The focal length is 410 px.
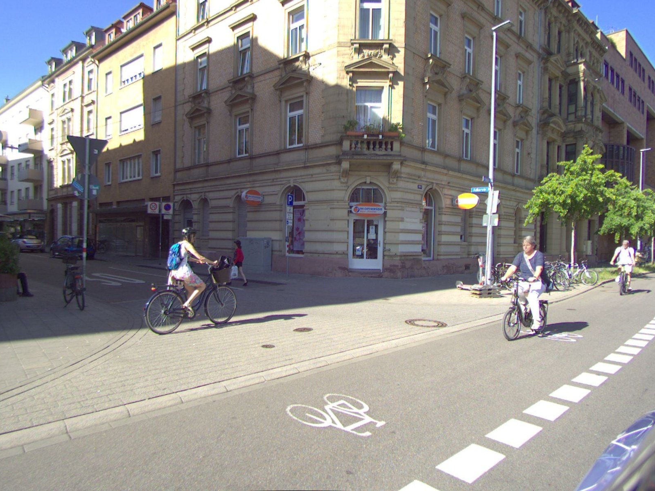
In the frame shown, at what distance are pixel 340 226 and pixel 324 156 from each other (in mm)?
2890

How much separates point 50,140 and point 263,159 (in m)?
28.9

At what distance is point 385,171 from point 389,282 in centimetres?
440

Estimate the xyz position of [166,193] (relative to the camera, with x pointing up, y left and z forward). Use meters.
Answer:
(3.00, 9.68, 23.85)

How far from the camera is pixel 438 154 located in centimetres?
1805

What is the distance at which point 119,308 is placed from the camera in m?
8.78

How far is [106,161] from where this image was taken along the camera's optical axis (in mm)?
28800

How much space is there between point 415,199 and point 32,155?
40620 millimetres

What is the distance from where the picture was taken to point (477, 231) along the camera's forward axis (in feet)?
67.2

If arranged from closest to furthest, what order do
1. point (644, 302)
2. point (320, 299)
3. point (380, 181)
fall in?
point (320, 299), point (644, 302), point (380, 181)

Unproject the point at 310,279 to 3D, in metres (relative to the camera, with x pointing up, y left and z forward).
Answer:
(-1.22, 0.66, 15.10)

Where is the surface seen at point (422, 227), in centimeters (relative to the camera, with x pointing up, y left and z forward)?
(72, -396, 1740)

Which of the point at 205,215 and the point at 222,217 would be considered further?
the point at 205,215

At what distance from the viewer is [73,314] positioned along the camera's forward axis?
764 centimetres

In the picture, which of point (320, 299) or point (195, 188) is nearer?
point (320, 299)

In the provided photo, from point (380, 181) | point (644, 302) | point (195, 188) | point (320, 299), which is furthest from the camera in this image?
point (195, 188)

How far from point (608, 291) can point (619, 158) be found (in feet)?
86.5

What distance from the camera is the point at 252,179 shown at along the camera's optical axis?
19.2 meters

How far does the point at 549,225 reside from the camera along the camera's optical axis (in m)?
26.9

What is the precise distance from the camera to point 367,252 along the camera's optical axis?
19.8 metres

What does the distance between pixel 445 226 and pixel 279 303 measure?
11108 mm

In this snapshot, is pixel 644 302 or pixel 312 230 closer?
pixel 644 302

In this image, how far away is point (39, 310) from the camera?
7.75 metres
